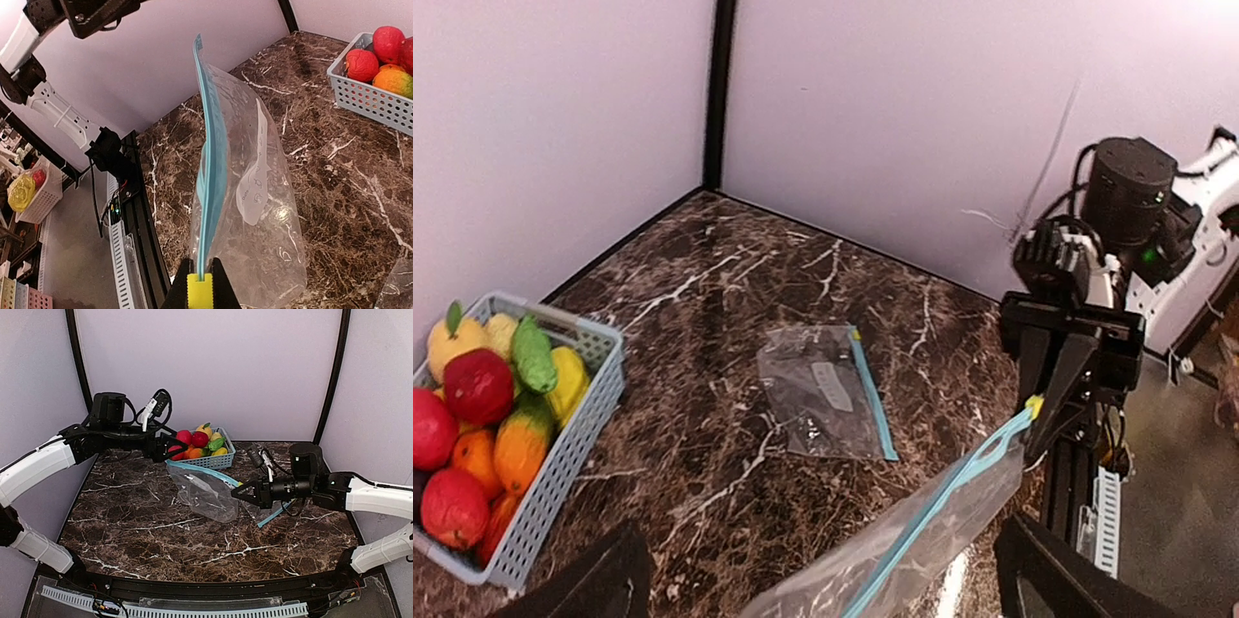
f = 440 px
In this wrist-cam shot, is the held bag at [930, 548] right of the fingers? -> yes
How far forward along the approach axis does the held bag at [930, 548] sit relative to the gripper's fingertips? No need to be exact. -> 56 mm ahead.
